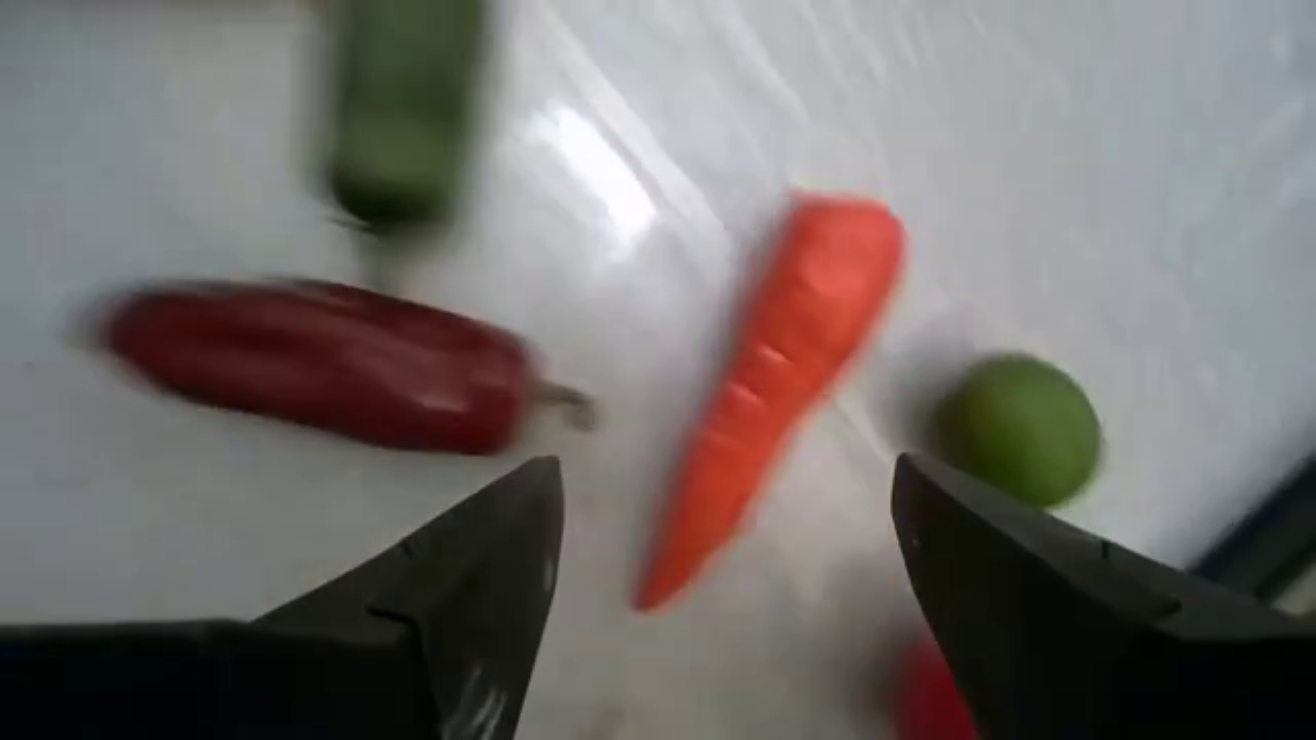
If this image were rotated 180 degrees, on which side of the dark red toy chili pepper at 330,371 would the long orange toy carrot be, left or right? Return JSON.
Answer:
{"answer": "left"}
From the camera's perspective, is 'to the right of the long orange toy carrot' a wrong description of where the dark red toy chili pepper at 330,371 is? Return JSON.
Answer:
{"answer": "yes"}
